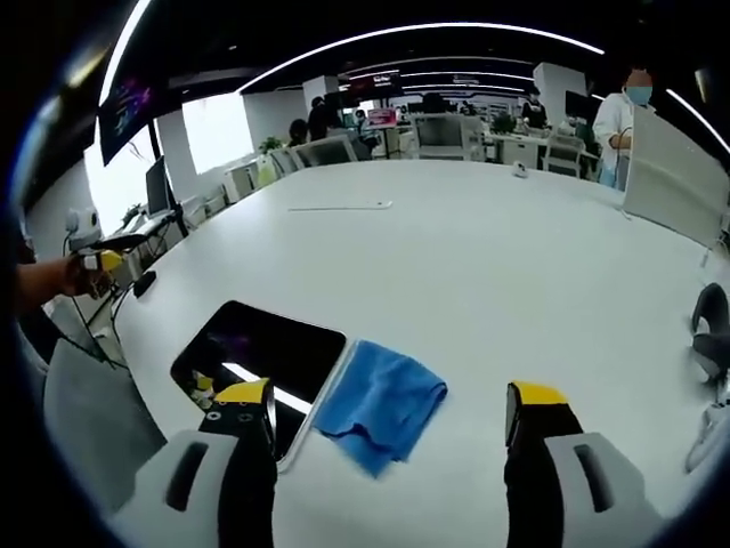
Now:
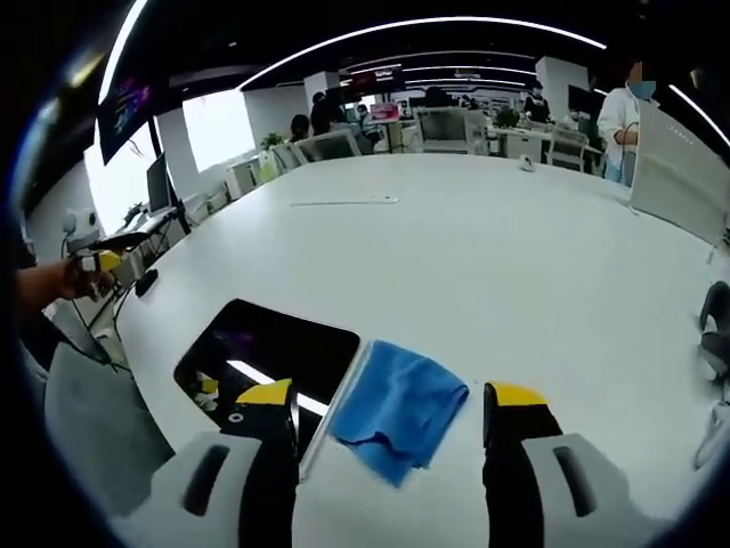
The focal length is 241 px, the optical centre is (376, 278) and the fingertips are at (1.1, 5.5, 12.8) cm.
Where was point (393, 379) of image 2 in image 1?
[374, 377]
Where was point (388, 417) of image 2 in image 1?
[368, 412]
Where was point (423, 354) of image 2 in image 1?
[405, 354]
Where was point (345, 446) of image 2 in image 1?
[327, 438]
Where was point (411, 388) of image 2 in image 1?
[391, 386]
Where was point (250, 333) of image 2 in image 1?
[246, 336]
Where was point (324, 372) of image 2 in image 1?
[312, 371]
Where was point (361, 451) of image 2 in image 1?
[342, 443]
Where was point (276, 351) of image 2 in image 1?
[269, 351]
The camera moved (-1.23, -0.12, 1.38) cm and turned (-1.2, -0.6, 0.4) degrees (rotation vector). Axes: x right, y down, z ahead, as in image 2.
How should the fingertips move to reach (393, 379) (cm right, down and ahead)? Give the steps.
In image 1: (374, 377)
Lens distortion: small
Corrected for the turn = (374, 377) rotated by (1.2, 0.6, -0.4) degrees = (377, 371)
Shift in x = 377 - 393 = -16 px
Pixels from centre = 377 - 376 = 1 px
Depth = (focal length · move right - pixels from centre · move ahead) / shift = (241 · (-1.23) - 1 · 1.38) / (-16) = (-296.43 - 1.38) / (-16) = -297.81 / (-16) = 18.6 cm
Right of the camera ≈ 1.4 cm
Down from the camera ≈ 8.3 cm
From the fingertips = (right, down, depth) - fingertips = (1.4, 8.3, 18.6) - (1.1, 5.5, 12.8) = (0.3, 2.8, 5.8) cm
Would the fingertips close on that exact spot? no
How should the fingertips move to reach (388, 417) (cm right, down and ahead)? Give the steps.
In image 1: (368, 412)
Lens distortion: too large to triangulate
Depth by eye ≈ 15.2 cm
Right of the camera ≈ 0.8 cm
Down from the camera ≈ 9.9 cm
From the fingertips = (right, down, depth) - fingertips = (0.8, 9.9, 15.2) - (1.1, 5.5, 12.8) = (-0.3, 4.4, 2.4) cm
Would the fingertips close on that exact spot? no
